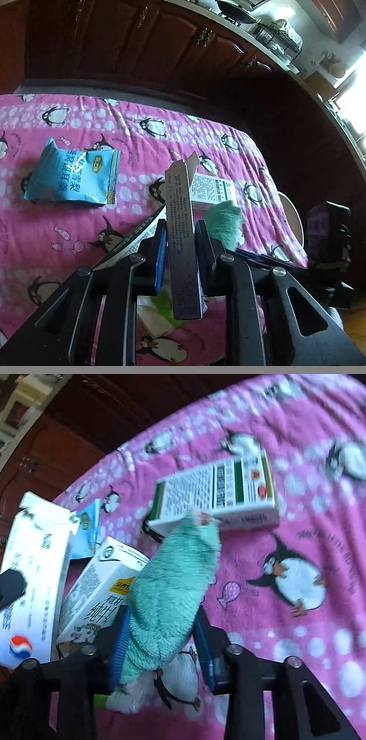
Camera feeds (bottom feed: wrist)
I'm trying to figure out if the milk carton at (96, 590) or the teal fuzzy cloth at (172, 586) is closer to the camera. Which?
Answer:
Going with the teal fuzzy cloth.
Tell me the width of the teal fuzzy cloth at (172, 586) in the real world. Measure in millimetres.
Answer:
Something like 41 millimetres.
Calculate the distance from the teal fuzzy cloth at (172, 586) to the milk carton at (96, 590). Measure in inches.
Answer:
~3.0 inches
